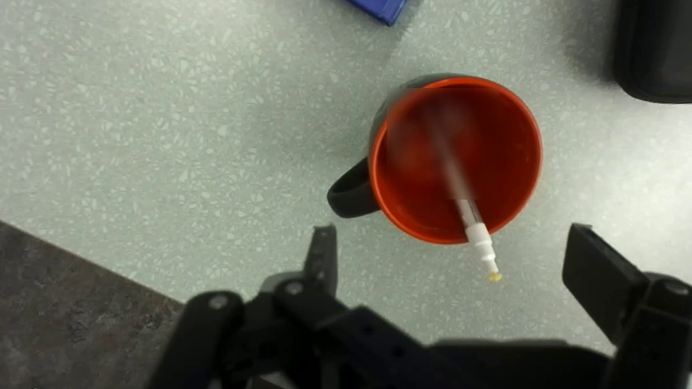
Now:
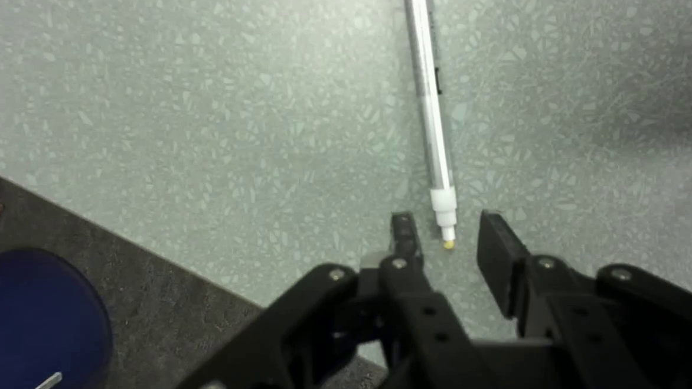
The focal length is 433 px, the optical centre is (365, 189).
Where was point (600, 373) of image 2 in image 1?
on the gripper
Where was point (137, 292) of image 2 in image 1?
out of view
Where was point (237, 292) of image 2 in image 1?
[53, 241]
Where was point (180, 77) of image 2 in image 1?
[7, 75]
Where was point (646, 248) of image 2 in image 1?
[330, 222]
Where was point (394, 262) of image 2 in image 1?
on the gripper
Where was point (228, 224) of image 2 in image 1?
[46, 190]
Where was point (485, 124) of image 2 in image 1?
[238, 140]
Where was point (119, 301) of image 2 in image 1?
out of view
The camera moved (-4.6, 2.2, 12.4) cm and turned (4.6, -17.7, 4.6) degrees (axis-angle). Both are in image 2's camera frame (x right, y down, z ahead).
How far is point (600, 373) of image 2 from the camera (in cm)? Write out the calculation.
Same point in image 1: it moves with the camera, so can't triangulate
Estimated depth ≈ 7.7 cm
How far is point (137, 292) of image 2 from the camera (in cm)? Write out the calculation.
Same point in image 1: out of view, so can't triangulate
Estimated depth ≈ 119.9 cm
